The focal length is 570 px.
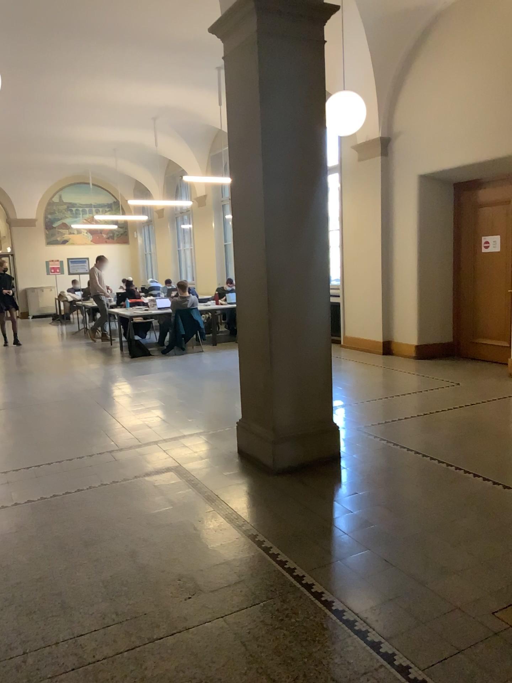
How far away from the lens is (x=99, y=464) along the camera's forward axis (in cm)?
447

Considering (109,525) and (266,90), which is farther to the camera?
(266,90)

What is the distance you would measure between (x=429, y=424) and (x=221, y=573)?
2763mm

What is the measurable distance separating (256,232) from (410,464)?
202 cm

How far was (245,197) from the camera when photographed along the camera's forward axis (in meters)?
3.98

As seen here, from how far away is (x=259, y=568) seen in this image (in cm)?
287

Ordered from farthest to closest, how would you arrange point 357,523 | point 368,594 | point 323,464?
point 323,464
point 357,523
point 368,594

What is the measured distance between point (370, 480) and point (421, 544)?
89 cm

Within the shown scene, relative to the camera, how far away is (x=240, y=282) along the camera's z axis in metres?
4.13

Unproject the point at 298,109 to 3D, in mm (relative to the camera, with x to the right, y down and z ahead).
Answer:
(309, -1586, 3994)

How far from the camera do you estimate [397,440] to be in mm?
4633

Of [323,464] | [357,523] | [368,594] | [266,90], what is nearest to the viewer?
[368,594]

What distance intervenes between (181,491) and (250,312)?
1.35 metres

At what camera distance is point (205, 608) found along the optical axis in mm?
2561

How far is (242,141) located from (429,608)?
3.13 metres

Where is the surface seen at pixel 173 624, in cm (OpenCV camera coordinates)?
(-36, 126, 246)

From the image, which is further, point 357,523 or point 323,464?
point 323,464

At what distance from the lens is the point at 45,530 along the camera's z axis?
3.38 m

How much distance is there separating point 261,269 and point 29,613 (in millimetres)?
2529

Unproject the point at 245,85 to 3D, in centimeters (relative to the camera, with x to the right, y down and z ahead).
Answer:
(-7, -173, 394)

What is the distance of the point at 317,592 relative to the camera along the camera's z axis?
264 cm

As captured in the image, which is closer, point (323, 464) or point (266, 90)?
point (266, 90)

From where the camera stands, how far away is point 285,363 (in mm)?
4156
